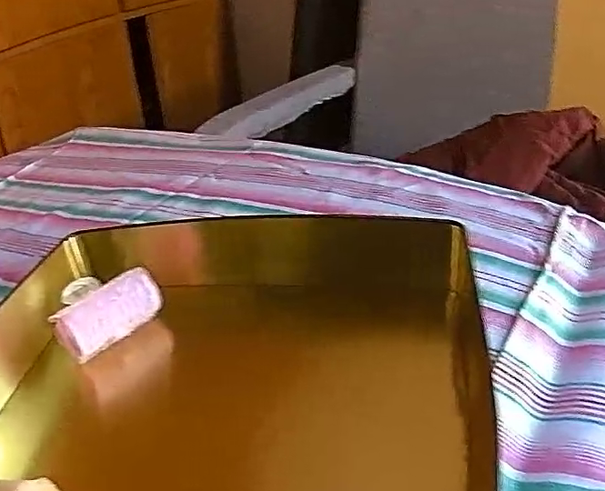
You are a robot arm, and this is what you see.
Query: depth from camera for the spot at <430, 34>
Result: About 98.2 cm
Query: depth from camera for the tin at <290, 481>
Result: About 24.0 cm
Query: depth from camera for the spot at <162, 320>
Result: About 36.0 cm
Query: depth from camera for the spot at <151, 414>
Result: About 28.5 cm
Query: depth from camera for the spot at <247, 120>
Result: About 83.1 cm
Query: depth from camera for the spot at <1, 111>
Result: About 94.2 cm
